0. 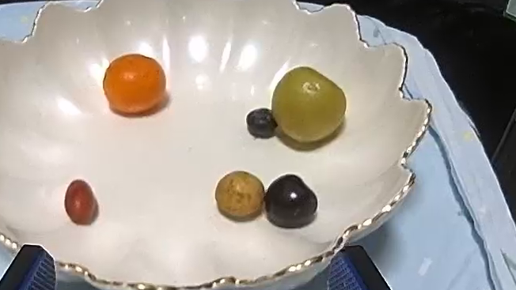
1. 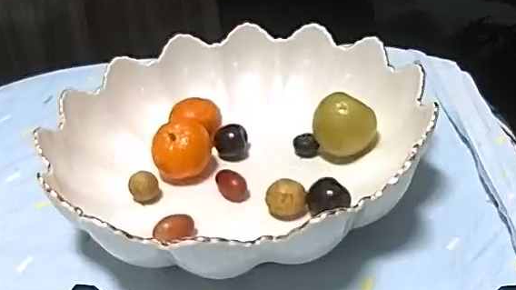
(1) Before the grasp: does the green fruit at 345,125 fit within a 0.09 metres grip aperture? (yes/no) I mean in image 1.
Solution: yes
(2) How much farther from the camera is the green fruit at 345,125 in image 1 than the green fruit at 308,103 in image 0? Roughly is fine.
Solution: 0.11 metres
